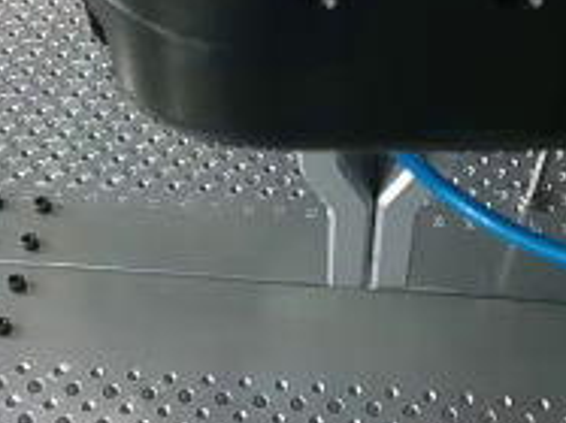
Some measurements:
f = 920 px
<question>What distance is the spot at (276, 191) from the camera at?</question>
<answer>587 millimetres, roughly.</answer>
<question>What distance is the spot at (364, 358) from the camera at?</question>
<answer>506 millimetres, roughly.</answer>
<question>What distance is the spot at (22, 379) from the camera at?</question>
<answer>496 millimetres, roughly.</answer>
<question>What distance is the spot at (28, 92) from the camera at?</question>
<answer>646 millimetres, roughly.</answer>
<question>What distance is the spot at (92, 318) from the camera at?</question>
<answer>522 millimetres, roughly.</answer>
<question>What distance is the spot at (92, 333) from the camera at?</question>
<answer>516 millimetres, roughly.</answer>
